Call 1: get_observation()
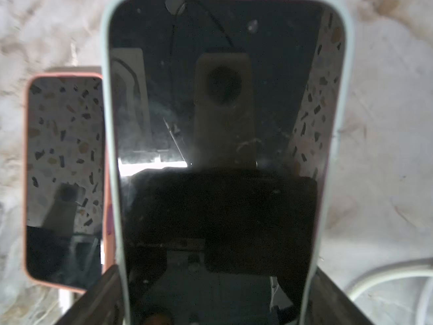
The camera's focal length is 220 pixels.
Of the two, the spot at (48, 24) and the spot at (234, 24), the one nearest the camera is the spot at (234, 24).
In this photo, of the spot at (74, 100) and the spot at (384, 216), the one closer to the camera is the spot at (384, 216).
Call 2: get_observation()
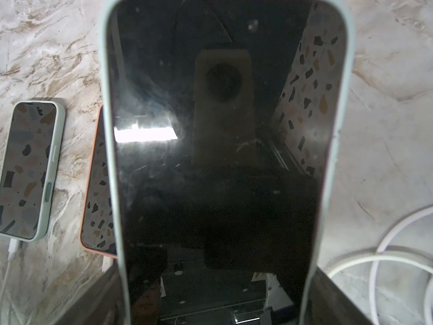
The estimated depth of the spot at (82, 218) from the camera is 23 cm.
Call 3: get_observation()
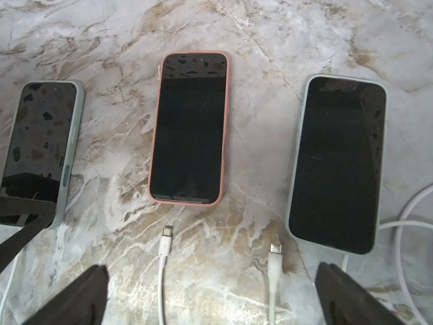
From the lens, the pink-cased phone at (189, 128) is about 22 cm away.
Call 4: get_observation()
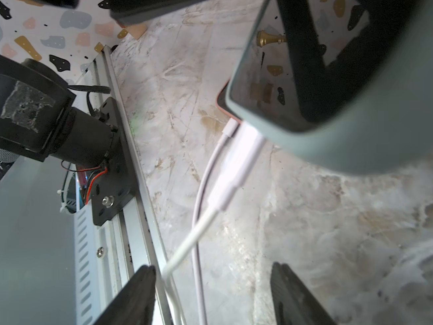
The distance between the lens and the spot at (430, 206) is 12 cm.
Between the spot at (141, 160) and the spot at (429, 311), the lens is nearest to the spot at (429, 311).
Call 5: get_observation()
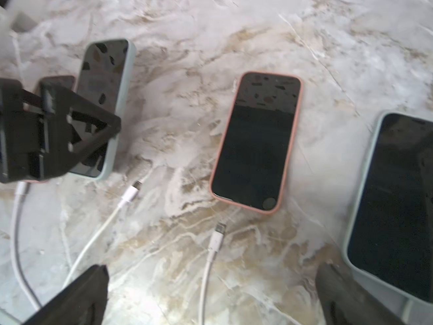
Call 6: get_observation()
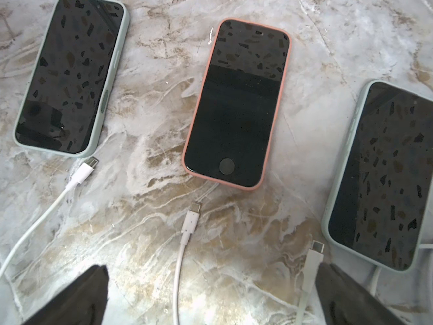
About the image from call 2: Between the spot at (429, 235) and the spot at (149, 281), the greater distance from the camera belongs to the spot at (429, 235).
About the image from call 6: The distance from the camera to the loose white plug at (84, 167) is 20 cm.
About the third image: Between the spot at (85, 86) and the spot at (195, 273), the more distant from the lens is the spot at (85, 86).
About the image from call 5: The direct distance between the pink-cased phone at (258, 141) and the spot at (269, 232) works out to 9 cm.
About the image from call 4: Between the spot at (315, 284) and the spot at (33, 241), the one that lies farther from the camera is the spot at (33, 241).
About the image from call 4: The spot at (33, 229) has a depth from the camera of 37 cm.
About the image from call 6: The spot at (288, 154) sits 21 cm from the camera.
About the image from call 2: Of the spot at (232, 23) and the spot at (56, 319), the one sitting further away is the spot at (56, 319).
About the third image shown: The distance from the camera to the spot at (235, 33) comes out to 24 cm.
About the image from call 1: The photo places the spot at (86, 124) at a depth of 16 cm.
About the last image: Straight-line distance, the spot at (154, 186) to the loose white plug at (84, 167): 7 cm.
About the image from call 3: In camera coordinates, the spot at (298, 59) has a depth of 23 cm.
